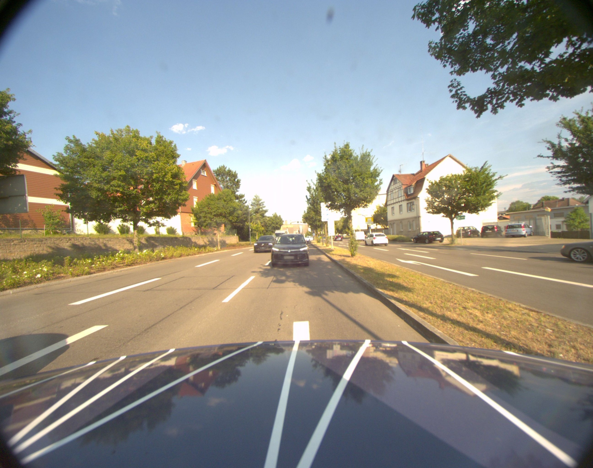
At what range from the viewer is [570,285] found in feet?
19.4

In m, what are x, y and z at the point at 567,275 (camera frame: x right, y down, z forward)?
(9.16, 1.33, 7.06)

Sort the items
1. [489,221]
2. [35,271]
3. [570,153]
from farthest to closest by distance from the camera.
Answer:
[489,221], [570,153], [35,271]

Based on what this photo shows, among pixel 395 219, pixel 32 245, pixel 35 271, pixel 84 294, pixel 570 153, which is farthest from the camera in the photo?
pixel 395 219

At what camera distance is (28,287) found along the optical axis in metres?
7.14

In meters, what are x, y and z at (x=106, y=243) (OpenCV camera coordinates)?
(-17.14, 0.63, 18.72)

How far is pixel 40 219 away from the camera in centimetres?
1735

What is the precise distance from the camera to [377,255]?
14.8m

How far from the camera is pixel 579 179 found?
11186 mm

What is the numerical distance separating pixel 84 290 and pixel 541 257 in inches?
828

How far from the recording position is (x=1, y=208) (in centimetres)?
769

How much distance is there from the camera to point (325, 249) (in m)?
20.2

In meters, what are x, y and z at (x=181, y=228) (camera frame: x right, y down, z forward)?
(-16.95, -1.18, 30.35)

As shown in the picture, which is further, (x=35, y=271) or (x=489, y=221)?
(x=489, y=221)

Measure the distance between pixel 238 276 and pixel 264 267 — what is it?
2230mm

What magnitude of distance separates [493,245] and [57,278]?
1138 inches

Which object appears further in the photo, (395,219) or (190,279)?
(395,219)

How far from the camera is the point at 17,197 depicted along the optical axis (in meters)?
7.64

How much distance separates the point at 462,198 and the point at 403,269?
57.4 ft

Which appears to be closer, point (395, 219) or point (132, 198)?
point (132, 198)

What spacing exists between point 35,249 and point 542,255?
3274cm

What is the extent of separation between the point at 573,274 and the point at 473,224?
29.2 m

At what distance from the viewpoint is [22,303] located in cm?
586
